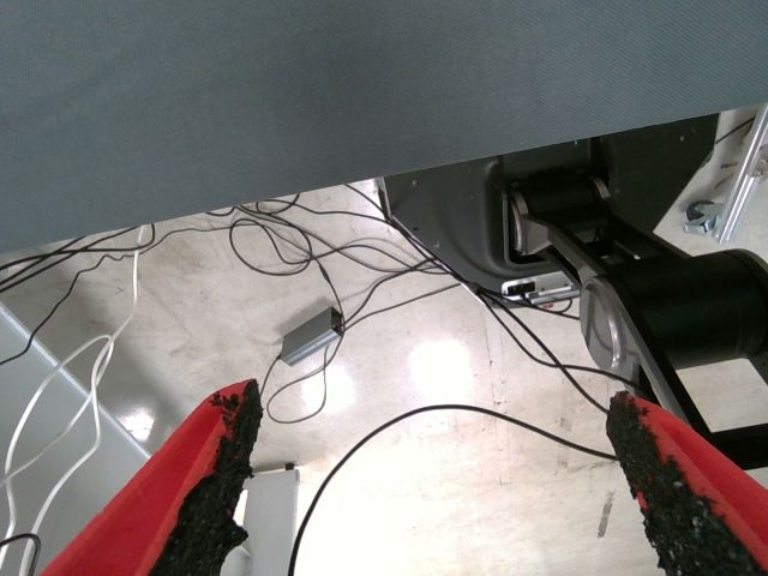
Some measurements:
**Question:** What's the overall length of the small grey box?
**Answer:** 0.23 metres or so.

